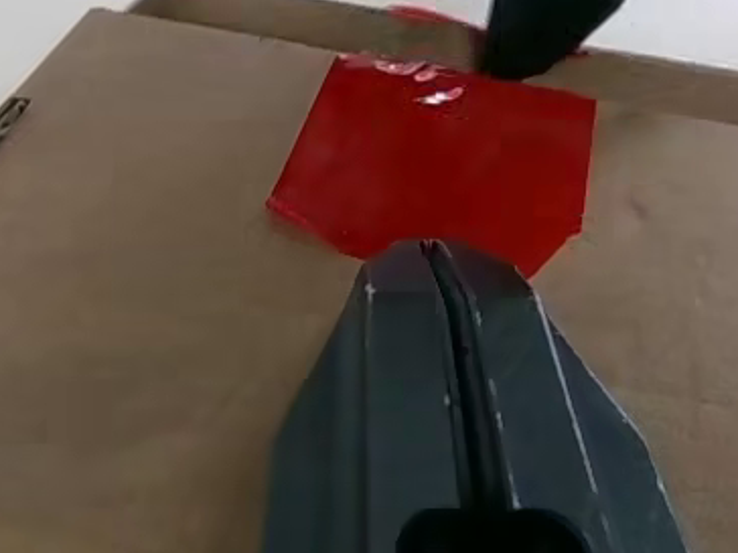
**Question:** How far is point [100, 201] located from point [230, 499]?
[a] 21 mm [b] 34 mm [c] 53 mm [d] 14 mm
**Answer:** [c] 53 mm

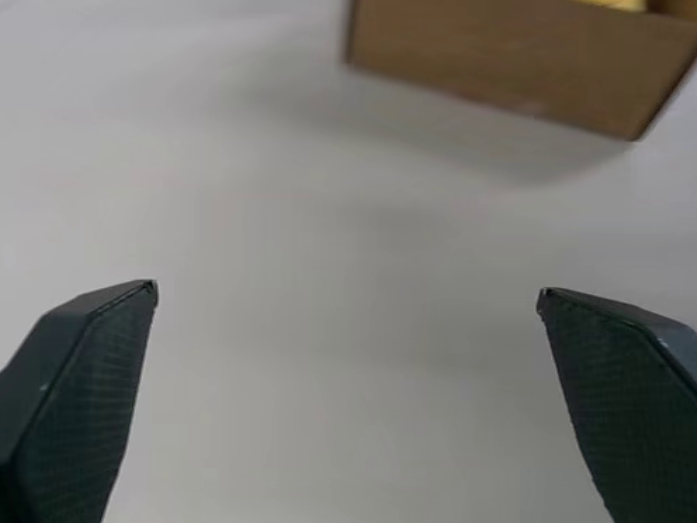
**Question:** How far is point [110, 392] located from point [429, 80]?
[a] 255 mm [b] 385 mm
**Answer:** [a] 255 mm

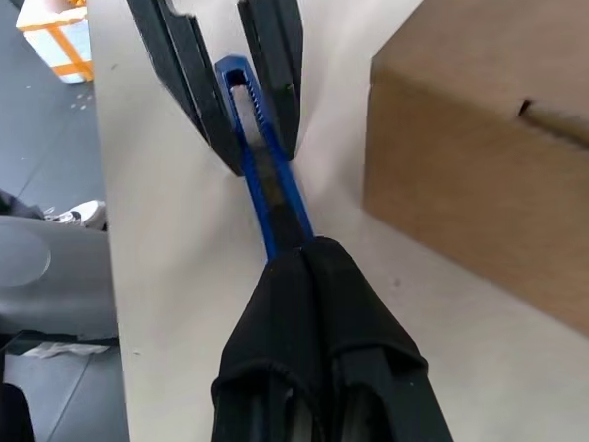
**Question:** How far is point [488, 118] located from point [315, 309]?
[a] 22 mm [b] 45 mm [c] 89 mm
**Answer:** [b] 45 mm

